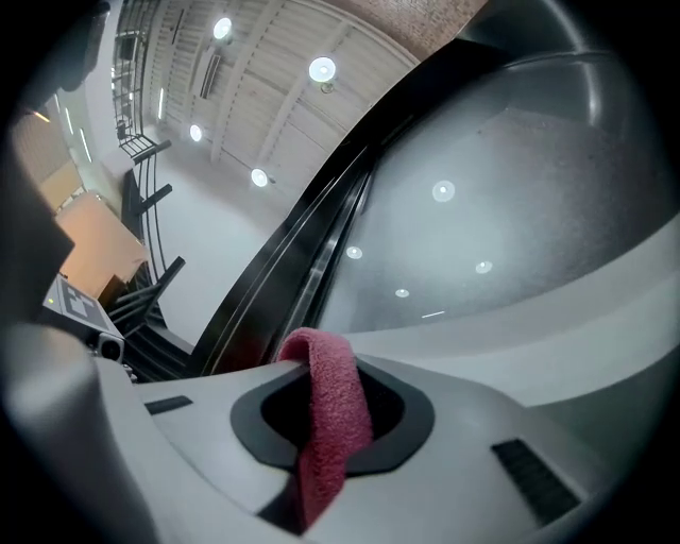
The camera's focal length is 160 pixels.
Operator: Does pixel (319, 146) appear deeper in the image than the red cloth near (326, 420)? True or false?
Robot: true
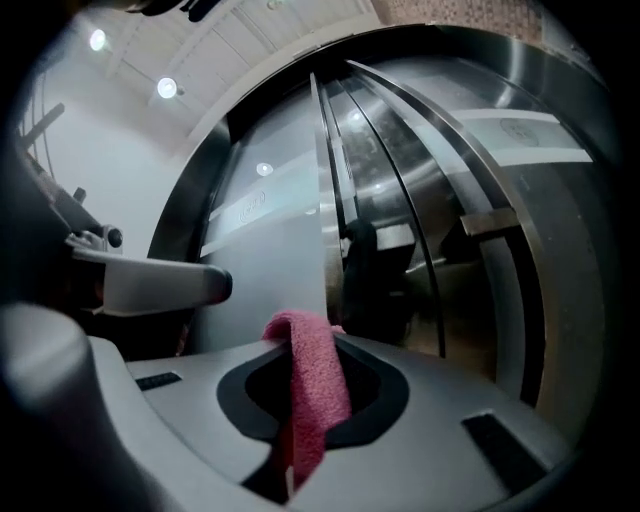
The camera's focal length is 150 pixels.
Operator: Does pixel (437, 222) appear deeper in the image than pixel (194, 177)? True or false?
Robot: false
